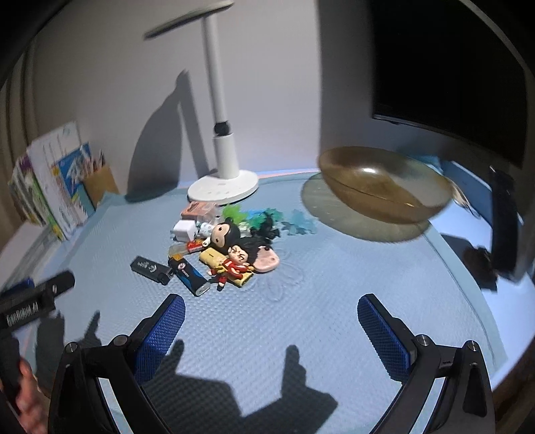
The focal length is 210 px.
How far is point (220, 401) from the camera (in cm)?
13.7
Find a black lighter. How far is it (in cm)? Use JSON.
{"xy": [151, 269], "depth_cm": 25.1}
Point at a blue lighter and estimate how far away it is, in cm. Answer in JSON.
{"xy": [189, 277], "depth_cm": 24.1}
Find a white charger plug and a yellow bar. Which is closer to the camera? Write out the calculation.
White charger plug: at (182, 230), depth ≈ 29.3 cm
Yellow bar: at (212, 256), depth ≈ 26.4 cm
Depths: 26.4 < 29.3
Closer: yellow bar
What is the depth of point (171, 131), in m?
0.425
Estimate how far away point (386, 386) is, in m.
0.131
